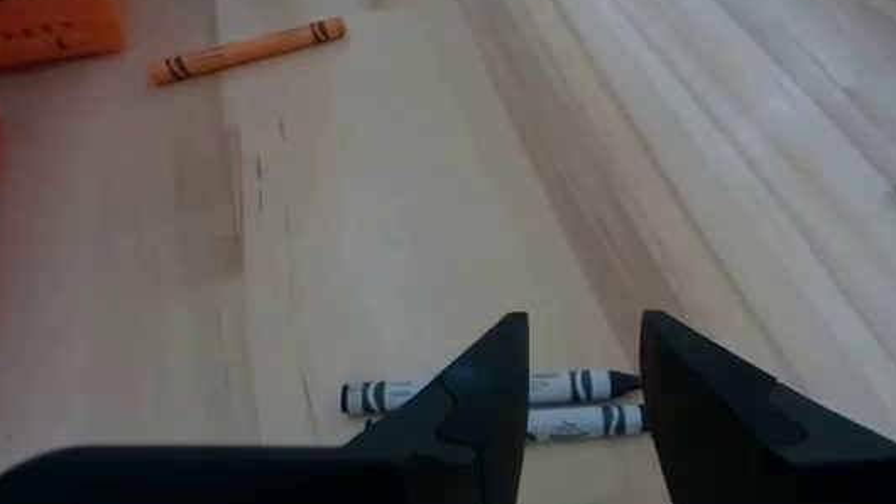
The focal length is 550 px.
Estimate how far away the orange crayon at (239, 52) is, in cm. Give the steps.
Physical span ~ 8.3 cm
Opposite edges: (151, 75), (346, 26)
Apparent span = sqrt((346 - 151)**2 + (75 - 26)**2) = 201 px
Depth = focal length * physical span / apparent span = 550 * 8.3 / 201 = 22.7 cm
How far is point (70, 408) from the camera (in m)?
0.15
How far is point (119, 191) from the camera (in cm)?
19.5
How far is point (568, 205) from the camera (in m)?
0.21
